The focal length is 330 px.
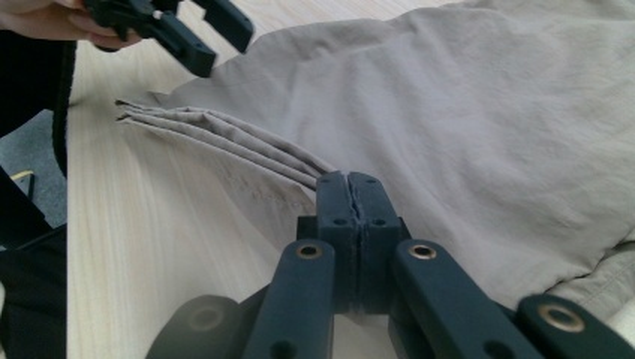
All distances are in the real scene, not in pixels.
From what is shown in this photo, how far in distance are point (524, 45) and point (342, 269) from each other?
28.3 cm

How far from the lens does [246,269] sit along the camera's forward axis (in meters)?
0.19

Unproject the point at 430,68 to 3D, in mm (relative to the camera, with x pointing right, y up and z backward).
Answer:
(95, 92, -270)

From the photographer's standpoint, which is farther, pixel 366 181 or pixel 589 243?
pixel 589 243

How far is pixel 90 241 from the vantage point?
221 mm

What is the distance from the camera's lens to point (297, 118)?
0.833 ft

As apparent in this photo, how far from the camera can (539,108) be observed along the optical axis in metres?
0.23

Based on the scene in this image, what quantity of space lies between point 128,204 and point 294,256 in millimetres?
215

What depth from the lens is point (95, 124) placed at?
0.31 metres

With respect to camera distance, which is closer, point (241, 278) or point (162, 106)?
point (241, 278)

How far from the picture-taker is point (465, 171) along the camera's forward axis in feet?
0.66

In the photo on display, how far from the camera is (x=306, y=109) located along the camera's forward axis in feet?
0.85

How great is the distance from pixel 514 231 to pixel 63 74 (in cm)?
44.9

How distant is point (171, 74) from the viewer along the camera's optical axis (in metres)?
0.34

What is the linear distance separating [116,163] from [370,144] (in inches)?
8.17

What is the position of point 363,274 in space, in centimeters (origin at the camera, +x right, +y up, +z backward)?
(1.1, -2.3, -8.0)

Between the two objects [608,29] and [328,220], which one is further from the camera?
[608,29]

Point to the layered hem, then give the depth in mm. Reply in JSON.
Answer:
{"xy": [226, 135], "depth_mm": 237}
